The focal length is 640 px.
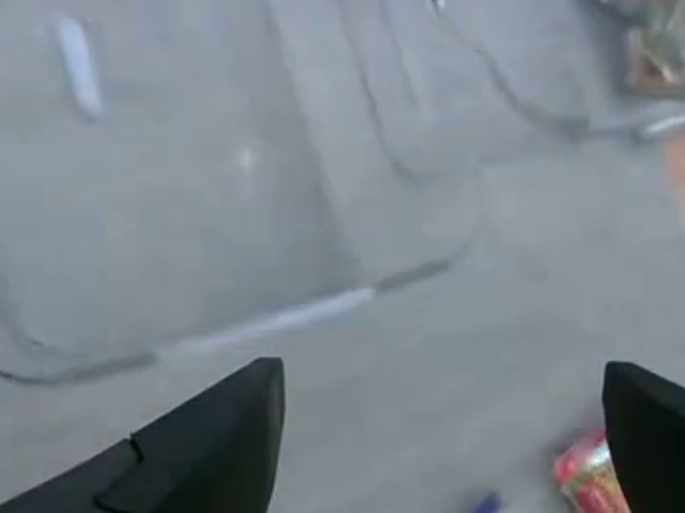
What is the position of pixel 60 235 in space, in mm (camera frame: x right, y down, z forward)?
(-112, -8, 265)

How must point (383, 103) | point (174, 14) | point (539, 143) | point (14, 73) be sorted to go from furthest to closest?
1. point (539, 143)
2. point (383, 103)
3. point (174, 14)
4. point (14, 73)

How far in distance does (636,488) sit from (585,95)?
35.3 cm

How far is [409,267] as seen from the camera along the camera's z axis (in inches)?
12.77

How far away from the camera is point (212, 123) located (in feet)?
0.982

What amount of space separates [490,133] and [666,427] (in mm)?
298

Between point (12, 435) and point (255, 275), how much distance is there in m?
0.113

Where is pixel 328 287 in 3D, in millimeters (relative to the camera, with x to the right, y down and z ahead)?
(-6, 15, 305)

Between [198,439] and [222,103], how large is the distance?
0.815 feet

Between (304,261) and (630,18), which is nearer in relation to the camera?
(304,261)

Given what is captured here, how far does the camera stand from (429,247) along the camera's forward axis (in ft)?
1.085

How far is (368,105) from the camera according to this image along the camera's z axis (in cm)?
33.4

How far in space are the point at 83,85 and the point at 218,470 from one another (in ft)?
0.805

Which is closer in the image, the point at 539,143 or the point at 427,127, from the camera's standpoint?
the point at 427,127

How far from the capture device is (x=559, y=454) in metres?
0.336

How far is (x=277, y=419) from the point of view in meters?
0.103

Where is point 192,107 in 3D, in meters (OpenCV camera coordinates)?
(-0.067, -0.067, 0.298)

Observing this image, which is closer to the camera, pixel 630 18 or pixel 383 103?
pixel 383 103

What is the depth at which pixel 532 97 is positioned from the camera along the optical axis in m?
0.378

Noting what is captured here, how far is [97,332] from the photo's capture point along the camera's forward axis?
26.4cm

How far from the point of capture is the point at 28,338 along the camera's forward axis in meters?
0.254

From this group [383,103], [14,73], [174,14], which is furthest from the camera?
[383,103]

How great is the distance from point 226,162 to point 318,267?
0.064m
